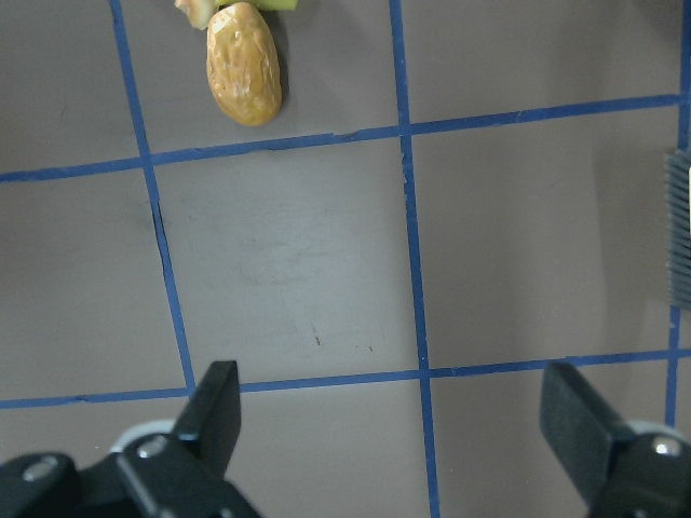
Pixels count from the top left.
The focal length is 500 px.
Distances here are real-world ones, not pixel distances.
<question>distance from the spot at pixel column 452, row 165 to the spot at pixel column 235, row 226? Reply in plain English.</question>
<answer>207 millimetres or so.</answer>
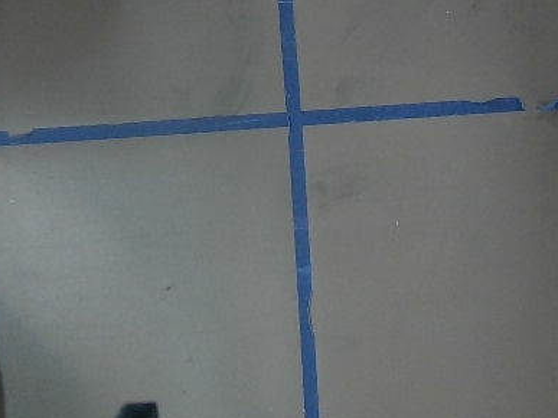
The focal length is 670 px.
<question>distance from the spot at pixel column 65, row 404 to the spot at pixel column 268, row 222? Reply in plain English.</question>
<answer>189 millimetres or so.</answer>
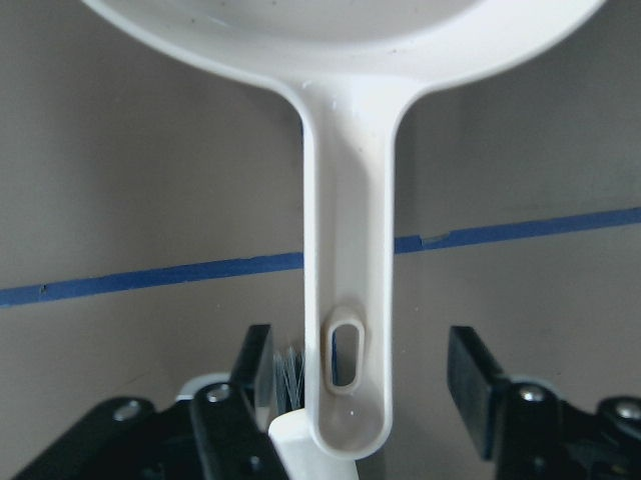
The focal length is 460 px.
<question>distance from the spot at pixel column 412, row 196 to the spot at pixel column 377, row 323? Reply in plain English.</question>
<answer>84 millimetres or so.</answer>
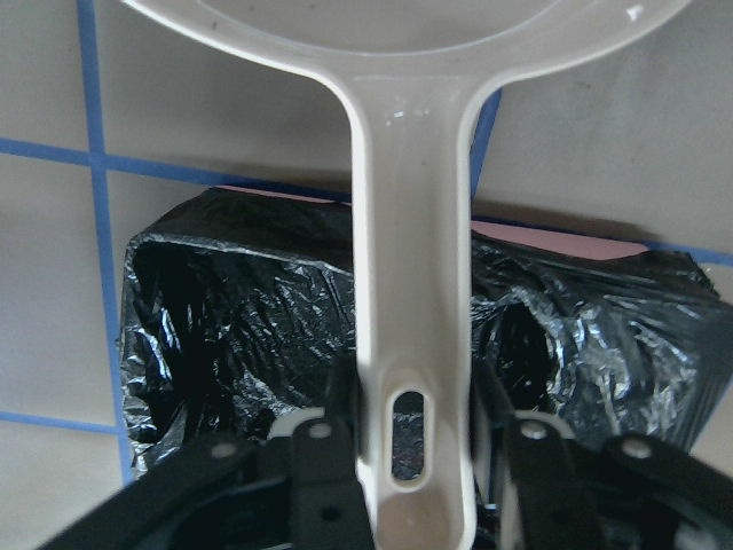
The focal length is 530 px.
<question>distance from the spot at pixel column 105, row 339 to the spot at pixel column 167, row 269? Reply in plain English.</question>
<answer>129 millimetres or so.</answer>
